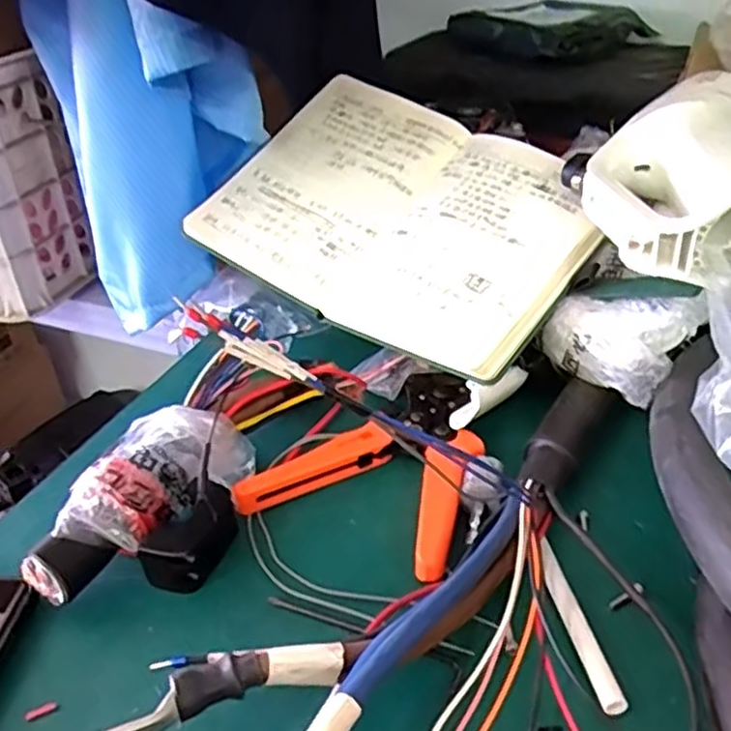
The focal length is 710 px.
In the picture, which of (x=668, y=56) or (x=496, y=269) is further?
(x=668, y=56)

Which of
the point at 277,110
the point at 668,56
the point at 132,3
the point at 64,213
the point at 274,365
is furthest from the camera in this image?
the point at 64,213

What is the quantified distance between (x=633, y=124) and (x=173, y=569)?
0.424m

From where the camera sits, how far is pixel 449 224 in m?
0.520

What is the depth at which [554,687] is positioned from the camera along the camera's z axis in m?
0.311

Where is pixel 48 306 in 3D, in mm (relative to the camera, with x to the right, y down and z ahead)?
(-361, -68, 808)

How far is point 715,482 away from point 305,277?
1.017ft

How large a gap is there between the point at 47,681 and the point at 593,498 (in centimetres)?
30.9

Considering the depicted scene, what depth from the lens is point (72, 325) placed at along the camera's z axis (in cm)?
85.0

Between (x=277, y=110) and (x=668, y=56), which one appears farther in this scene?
(x=668, y=56)

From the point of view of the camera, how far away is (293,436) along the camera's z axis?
1.559 ft

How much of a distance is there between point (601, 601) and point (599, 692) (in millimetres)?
60

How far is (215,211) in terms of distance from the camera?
57.2 centimetres

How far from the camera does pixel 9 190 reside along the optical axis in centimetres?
74.2

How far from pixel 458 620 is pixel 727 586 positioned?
0.120 metres

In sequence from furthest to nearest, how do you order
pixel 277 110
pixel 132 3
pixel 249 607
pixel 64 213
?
pixel 64 213
pixel 277 110
pixel 132 3
pixel 249 607

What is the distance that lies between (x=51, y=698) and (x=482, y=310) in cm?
32.5

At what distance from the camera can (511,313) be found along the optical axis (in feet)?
1.519

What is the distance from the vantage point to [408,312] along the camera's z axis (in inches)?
18.57

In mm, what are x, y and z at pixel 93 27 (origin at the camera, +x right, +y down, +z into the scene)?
(-198, -246, 515)

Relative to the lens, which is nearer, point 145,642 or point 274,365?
point 274,365

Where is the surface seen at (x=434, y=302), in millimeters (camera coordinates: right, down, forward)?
(46, -42, 472)

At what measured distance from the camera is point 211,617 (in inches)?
14.22
